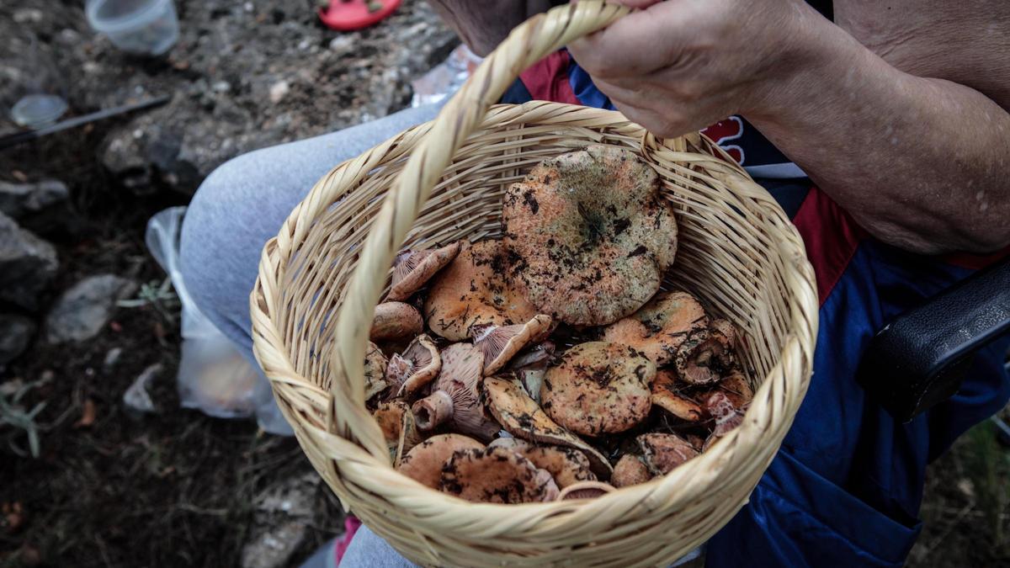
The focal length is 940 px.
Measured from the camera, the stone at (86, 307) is 82.8 centimetres away.
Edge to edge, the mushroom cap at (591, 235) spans 8.9 centimetres.
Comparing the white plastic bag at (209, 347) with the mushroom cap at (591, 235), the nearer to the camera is the mushroom cap.
